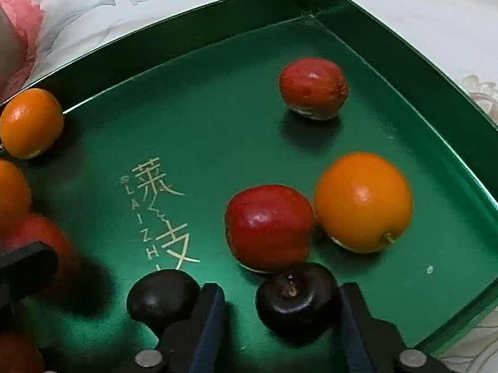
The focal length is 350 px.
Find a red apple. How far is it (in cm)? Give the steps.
Location: (269, 227)
Endpoints: (225, 231), (314, 226)
Size in pixels = sqrt((314 - 225)**2 + (231 - 226)**2) = 89 px
Physical size ~ 3.2 cm
Distance from the camera = focal length * physical size / size in pixels = 350 * 3.2 / 89 = 12.6 cm
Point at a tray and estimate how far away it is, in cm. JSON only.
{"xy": [432, 94], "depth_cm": 16.5}
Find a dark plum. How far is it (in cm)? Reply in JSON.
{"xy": [299, 300], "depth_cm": 11.0}
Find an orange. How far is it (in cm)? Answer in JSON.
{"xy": [31, 123], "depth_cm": 14.8}
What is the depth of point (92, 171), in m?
0.164
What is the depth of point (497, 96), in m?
0.177
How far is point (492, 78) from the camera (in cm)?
18.4
